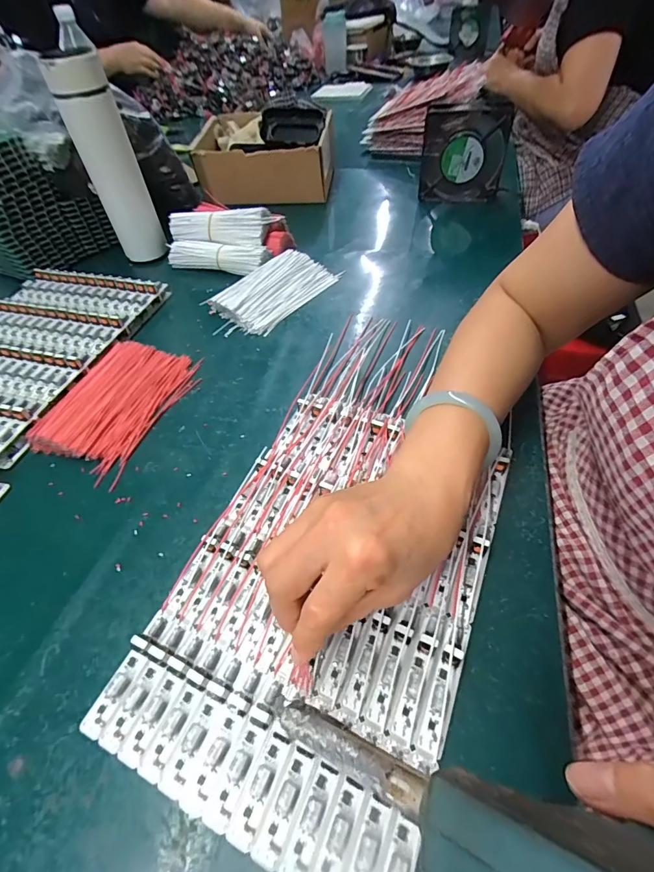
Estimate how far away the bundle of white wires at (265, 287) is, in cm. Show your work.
Edge pixels: (205, 302), (340, 274)
True size ≈ 17.6 cm
Size in pixels = sqrt((340 - 205)^2 + (302 - 274)^2) = 138 px
Focal length ≈ 400 px
Distance = focal length * true size / size in pixels = 400 * 17.6 / 138 = 51.0 cm
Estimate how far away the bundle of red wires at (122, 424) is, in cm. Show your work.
Edge pixels: (192, 361), (94, 485)
True size ≈ 15.9 cm
Size in pixels = sqrt((192 - 94)^2 + (485 - 361)^2) = 158 px
Distance = focal length * true size / size in pixels = 400 * 15.9 / 158 = 40.3 cm
